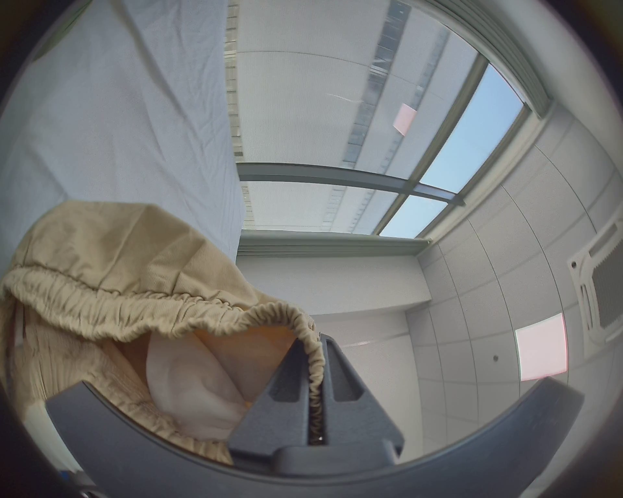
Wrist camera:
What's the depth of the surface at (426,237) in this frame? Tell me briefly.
The distance between the lens and the surface at (426,237) is 2.38 m.
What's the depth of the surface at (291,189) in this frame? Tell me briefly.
The distance between the lens and the surface at (291,189) is 1.46 m.
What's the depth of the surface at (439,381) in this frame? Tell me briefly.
The distance between the lens and the surface at (439,381) is 1.72 m.
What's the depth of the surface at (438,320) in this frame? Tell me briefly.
The distance between the lens and the surface at (438,320) is 2.03 m.
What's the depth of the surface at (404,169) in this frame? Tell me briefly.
The distance between the lens and the surface at (404,169) is 1.44 m.
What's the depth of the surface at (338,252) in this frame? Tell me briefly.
The distance between the lens and the surface at (338,252) is 2.21 m.
